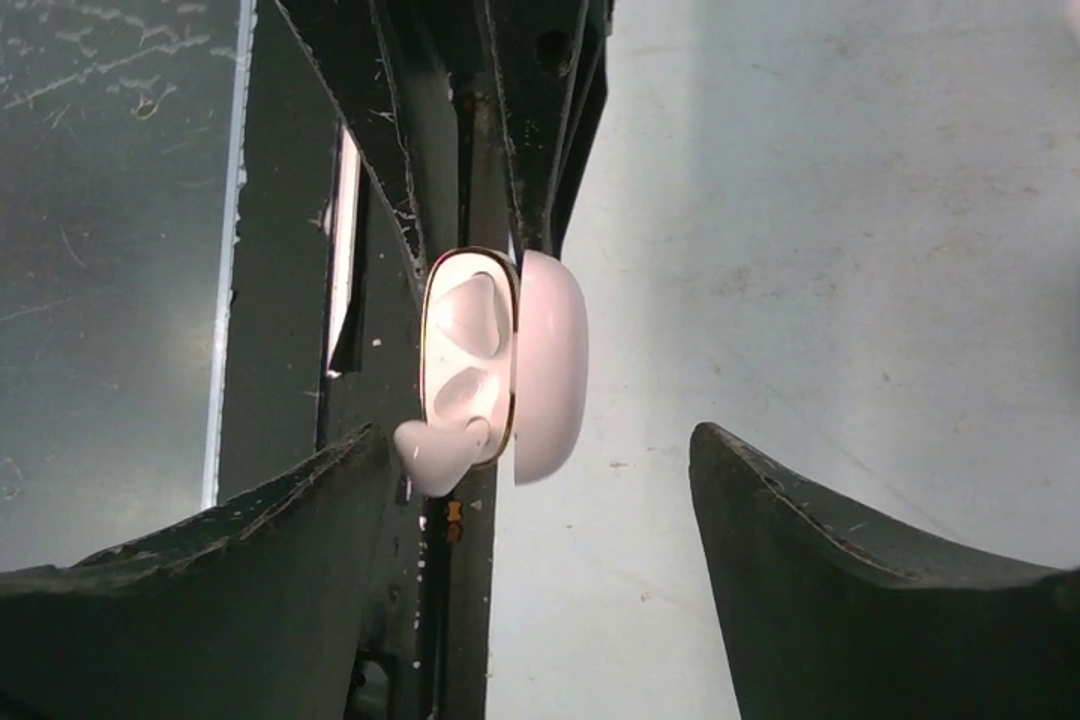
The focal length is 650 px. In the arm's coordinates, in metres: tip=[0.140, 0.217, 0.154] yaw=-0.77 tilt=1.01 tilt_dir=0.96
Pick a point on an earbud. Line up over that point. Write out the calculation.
Earbud: at (438, 450)
Spot straight below the gripper: (536, 438)
Error right in the image ≈ -0.018 m
Error up in the image ≈ -0.002 m
Image right, in the arm's axes = (cos(yaw), sin(yaw)) = (cos(-0.77), sin(-0.77)) = (0.718, -0.696)
Image up, in the arm's axes = (-sin(yaw), cos(yaw)) = (0.696, 0.718)
Move = error right * image right + error up * image up = -0.018 * (0.718, -0.696) + (-0.002) * (0.696, 0.718) = (-0.014, 0.011) m
Target = tip + move = (0.140, 0.217) + (-0.014, 0.011) = (0.126, 0.228) m
Length of the move = sqrt((-0.014)^2 + 0.011^2) = 0.018 m
Lined up before the move (within 0.02 m)? 0.018 < 0.02, so yes
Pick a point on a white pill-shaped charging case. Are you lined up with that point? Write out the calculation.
White pill-shaped charging case: at (504, 321)
Spot straight below the gripper: (536, 438)
Error right in the image ≈ -0.007 m
Error up in the image ≈ 0.027 m
Image right, in the arm's axes = (cos(yaw), sin(yaw)) = (cos(-0.77), sin(-0.77)) = (0.718, -0.696)
Image up, in the arm's axes = (-sin(yaw), cos(yaw)) = (0.696, 0.718)
Move = error right * image right + error up * image up = -0.007 * (0.718, -0.696) + 0.027 * (0.696, 0.718) = (0.014, 0.024) m
Target = tip + move = (0.140, 0.217) + (0.014, 0.024) = (0.154, 0.241) m
Length of the move = sqrt(0.014^2 + 0.024^2) = 0.028 m
Lined up (within 0.02 m)? 0.028 >= 0.02, so no
